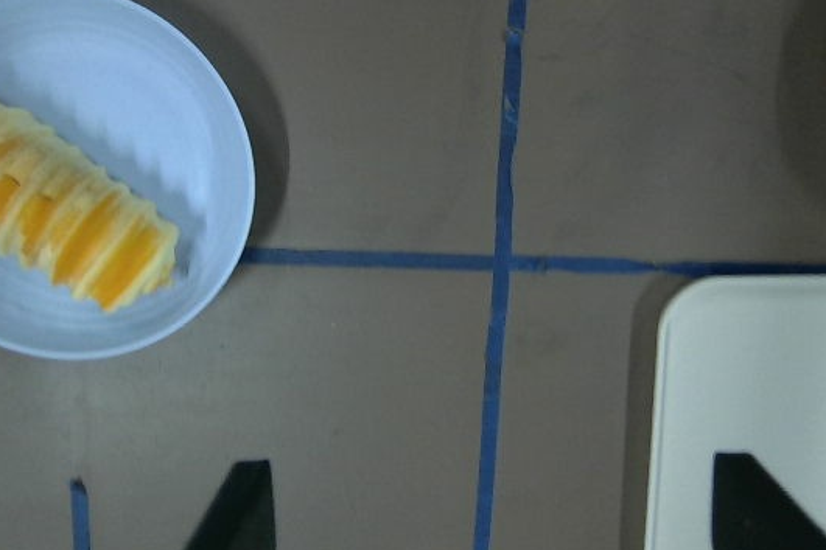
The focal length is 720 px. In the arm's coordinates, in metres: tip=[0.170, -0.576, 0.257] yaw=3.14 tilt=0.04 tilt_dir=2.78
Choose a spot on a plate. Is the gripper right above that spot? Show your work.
Plate: at (77, 55)
Going straight down, the gripper lands at: (438, 262)
Offset right in the picture ~ -0.194 m
Offset up in the picture ~ 0.121 m
Picture right, in the arm's axes = (cos(yaw), sin(yaw)) = (cos(3.14), sin(3.14)) = (-1.000, 0.002)
Picture up, in the arm's axes = (-sin(yaw), cos(yaw)) = (-0.002, -1.000)
Move = offset right * picture right + offset up * picture up = -0.194 * (-1.000, 0.002) + 0.121 * (-0.002, -1.000) = (0.194, -0.121) m
Target = tip + move = (0.170, -0.576) + (0.194, -0.121) = (0.364, -0.697) m
Length of the move = sqrt(0.194**2 + (-0.121)**2) = 0.229 m
Lined up (within 0.02 m)? 0.229 >= 0.02, so no
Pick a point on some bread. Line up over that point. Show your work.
Bread: at (17, 187)
Going straight down, the gripper lands at: (438, 262)
Offset right in the picture ~ -0.212 m
Offset up in the picture ~ 0.053 m
Picture right, in the arm's axes = (cos(yaw), sin(yaw)) = (cos(3.14), sin(3.14)) = (-1.000, 0.002)
Picture up, in the arm's axes = (-sin(yaw), cos(yaw)) = (-0.002, -1.000)
Move = offset right * picture right + offset up * picture up = -0.212 * (-1.000, 0.002) + 0.053 * (-0.002, -1.000) = (0.212, -0.053) m
Target = tip + move = (0.170, -0.576) + (0.212, -0.053) = (0.382, -0.629) m
Length of the move = sqrt(0.212**2 + (-0.053)**2) = 0.219 m
Lined up before moving (within 0.02 m)? 0.219 >= 0.02, so no
